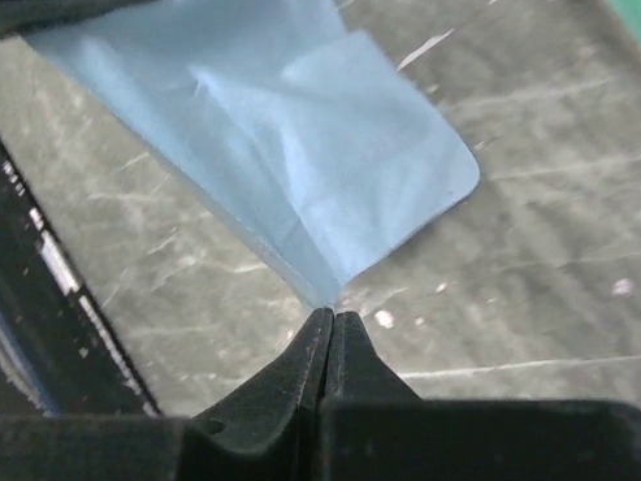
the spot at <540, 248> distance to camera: 212mm
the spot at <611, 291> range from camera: 205mm
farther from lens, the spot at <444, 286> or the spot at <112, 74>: the spot at <444, 286>
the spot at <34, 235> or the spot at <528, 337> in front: the spot at <528, 337>
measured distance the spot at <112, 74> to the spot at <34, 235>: 187mm
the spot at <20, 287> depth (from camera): 317mm
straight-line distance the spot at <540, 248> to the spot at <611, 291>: 31mm
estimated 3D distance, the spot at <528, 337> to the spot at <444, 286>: 39mm
